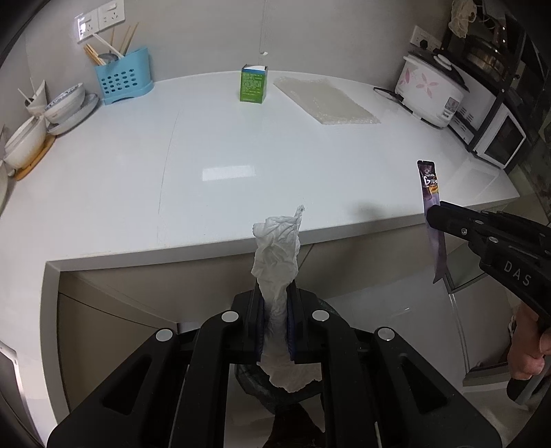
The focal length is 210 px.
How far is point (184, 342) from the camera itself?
0.07 meters

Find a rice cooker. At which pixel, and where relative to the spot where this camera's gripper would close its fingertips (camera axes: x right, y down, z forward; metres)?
[430, 90], offset (0.467, -0.439, 0.265)

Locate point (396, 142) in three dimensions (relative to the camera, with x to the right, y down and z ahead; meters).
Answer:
(0.263, -0.180, 0.375)

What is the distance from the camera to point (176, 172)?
0.855ft

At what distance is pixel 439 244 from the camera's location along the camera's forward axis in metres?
0.14

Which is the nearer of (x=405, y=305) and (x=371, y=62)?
(x=371, y=62)

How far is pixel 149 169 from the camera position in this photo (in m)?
0.26

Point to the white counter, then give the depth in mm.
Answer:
(155,172), 257 mm

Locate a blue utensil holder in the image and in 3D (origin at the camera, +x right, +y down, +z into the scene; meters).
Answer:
(124, 81), at (-0.386, -0.377, 0.348)

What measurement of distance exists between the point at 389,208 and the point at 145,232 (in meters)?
0.32

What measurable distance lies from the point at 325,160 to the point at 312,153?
0.02 m

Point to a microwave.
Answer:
(499, 138)

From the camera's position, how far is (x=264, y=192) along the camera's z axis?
0.26m

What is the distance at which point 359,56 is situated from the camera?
1.582 feet

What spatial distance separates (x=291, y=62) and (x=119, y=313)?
0.83m

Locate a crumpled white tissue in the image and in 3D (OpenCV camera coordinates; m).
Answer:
[276, 252], at (0.001, 0.011, 0.095)

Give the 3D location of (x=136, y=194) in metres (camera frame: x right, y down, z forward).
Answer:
(-0.180, -0.042, 0.235)

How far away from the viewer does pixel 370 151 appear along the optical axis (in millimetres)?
335

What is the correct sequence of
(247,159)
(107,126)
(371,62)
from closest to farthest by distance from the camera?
(247,159)
(107,126)
(371,62)

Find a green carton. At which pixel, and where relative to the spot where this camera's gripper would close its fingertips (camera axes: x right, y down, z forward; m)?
[254, 84], offset (-0.037, -0.309, 0.214)

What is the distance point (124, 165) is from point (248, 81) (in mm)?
273

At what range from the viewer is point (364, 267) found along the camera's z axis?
52.7cm

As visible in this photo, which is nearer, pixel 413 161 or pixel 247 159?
pixel 247 159
